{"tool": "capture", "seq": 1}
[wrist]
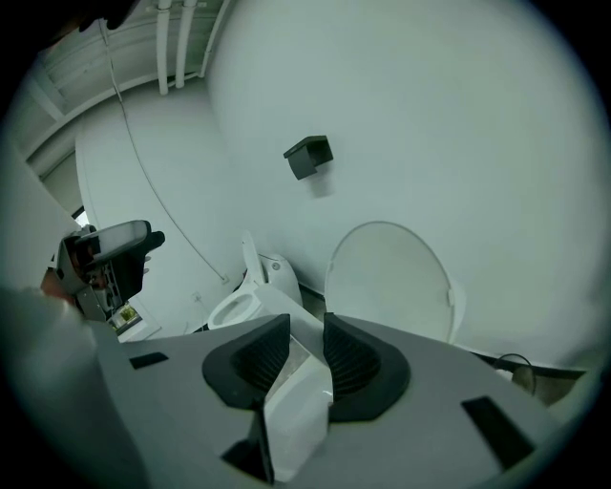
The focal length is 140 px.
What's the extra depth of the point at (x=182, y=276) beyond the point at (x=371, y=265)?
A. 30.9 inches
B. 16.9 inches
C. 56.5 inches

A. 30.9 inches

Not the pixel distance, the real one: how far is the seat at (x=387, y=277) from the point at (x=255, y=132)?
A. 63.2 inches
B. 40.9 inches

B. 40.9 inches

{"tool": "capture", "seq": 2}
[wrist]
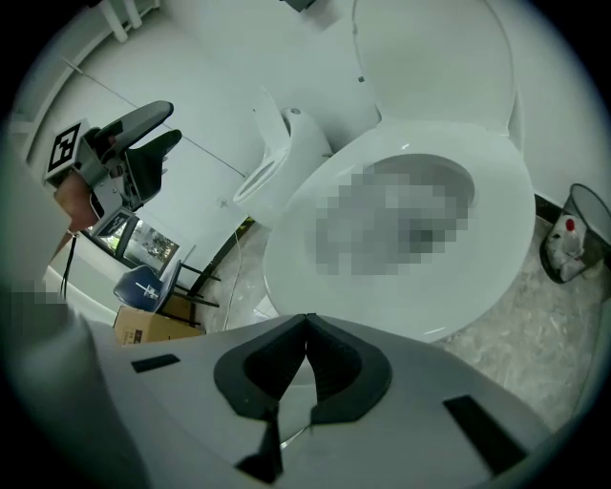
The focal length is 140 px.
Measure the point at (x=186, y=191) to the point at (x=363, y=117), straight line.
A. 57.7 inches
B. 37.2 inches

A. 57.7 inches

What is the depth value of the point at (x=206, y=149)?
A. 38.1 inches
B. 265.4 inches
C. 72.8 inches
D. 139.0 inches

A. 38.1 inches

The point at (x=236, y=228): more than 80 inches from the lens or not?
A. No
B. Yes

A. No

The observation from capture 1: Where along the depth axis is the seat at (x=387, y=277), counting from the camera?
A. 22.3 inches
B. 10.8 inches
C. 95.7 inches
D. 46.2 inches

B. 10.8 inches

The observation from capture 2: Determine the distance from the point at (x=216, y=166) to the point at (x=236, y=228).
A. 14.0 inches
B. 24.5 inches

B. 24.5 inches

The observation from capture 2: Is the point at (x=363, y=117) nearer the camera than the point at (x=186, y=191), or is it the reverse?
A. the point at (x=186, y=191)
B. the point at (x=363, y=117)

B. the point at (x=363, y=117)

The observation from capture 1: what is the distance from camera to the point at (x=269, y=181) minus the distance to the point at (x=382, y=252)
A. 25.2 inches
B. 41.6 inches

A. 25.2 inches

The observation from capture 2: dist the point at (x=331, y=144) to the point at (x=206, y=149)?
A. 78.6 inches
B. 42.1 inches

B. 42.1 inches

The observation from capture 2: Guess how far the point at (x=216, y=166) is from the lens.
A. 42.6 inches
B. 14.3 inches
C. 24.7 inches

A. 42.6 inches

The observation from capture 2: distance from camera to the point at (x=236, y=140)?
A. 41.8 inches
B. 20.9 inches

A. 41.8 inches

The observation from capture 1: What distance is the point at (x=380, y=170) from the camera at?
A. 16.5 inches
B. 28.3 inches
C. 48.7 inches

A. 16.5 inches

